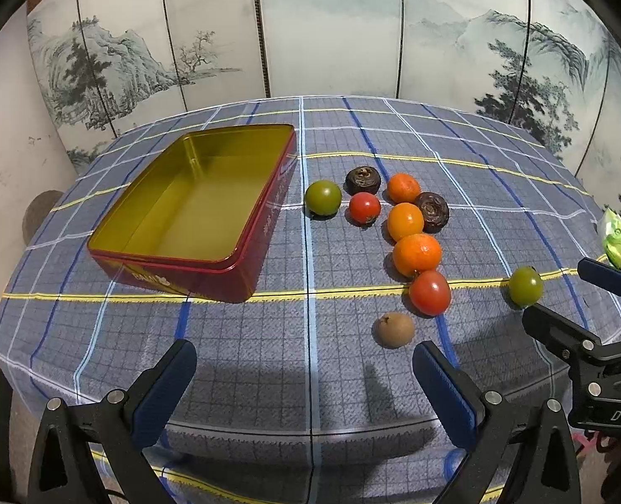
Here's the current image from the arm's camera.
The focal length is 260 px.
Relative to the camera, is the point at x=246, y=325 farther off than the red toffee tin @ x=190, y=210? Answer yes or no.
No
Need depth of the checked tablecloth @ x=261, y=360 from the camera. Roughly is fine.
16 cm, roughly.
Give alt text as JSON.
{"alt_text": "Small colourful round items beside an empty red container on a checked tablecloth, seen from a robot gripper's camera"}
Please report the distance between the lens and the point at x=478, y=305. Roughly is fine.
18 cm.
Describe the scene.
A table covered with a blue-grey checked cloth holds an empty red container with a gold-coloured inside and a scattering of small round items in green, red, orange and brown. Black gripper parts reach in from the bottom and right edges. Behind the table are panels painted with misty mountains and trees.
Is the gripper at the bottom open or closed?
The gripper is open.
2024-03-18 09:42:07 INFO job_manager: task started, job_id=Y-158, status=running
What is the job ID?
The job ID is Y-158.
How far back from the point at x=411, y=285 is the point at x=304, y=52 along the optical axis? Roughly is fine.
Estimated 53 cm.
